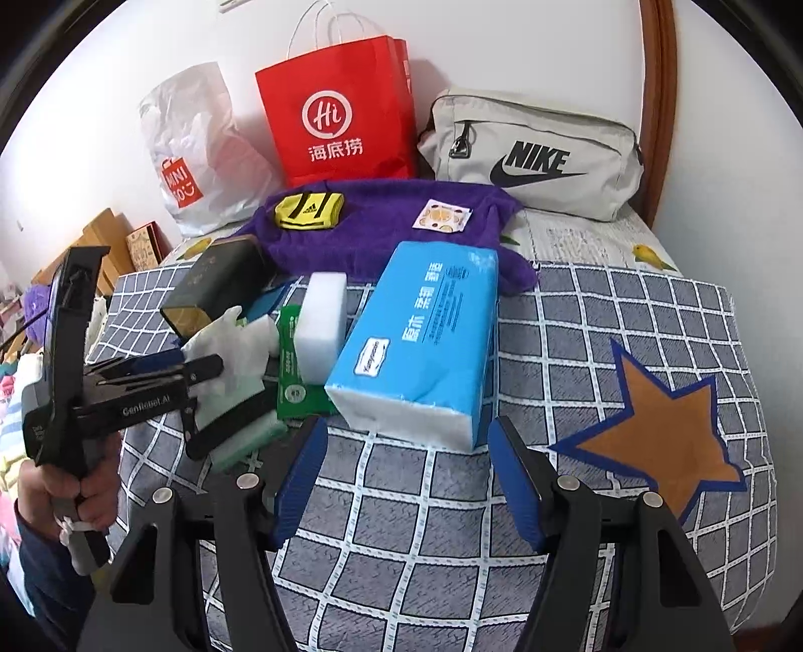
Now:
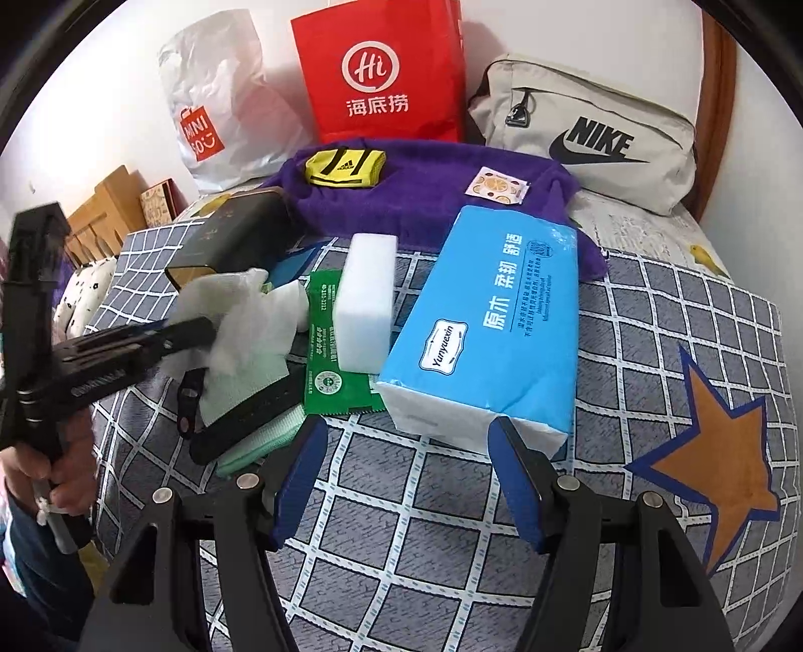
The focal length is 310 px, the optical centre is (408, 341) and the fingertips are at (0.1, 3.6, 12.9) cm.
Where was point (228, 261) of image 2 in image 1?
[214, 302]
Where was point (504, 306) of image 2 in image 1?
[419, 323]
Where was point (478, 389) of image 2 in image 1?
[396, 387]
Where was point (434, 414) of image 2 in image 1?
[373, 410]
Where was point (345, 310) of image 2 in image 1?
[302, 335]
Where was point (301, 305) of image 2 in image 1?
[272, 334]
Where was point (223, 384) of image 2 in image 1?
[213, 401]
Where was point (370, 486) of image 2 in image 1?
[330, 472]
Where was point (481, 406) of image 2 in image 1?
[398, 398]
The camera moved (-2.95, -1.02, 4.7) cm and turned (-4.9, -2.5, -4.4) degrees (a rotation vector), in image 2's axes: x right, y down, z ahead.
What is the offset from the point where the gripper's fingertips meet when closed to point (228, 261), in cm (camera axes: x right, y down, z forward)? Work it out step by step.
In image 1: (214, 302)
Lens distortion: too large to triangulate
Depth by eye: about 21.1 cm
Right of the camera: about -14.3 cm
Down from the camera: about -6.4 cm
From the fingertips = (right, down, depth) - fingertips = (-14.3, -6.4, 21.1) - (0.1, 3.6, 12.9) = (-14.4, -10.0, 8.2) cm
Would closing now pinch that exact spot? no
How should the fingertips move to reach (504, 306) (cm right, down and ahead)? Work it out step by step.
In image 1: (419, 323)
Lens distortion: small
Without the rotation = (419, 323) rotated by (4.9, 2.5, 4.4) degrees = (435, 298)
Disparity in x = 435 - 504 = -69 px
Pixels from centre = 435 - 408 = 27 px
Depth = (focal length * move right - pixels from centre * move ahead) / disparity = (310 * (-2.95) - 27 * 4.7) / (-69) = (-914.5 - 126.9) / (-69) = -1041.4 / (-69) = 15.1 cm
Right of the camera: about 4.9 cm
Down from the camera: about -1.8 cm
From the fingertips = (right, down, depth) - fingertips = (4.9, -1.8, 15.1) - (0.1, 3.6, 12.9) = (4.8, -5.4, 2.2) cm
Would closing now pinch that exact spot? no
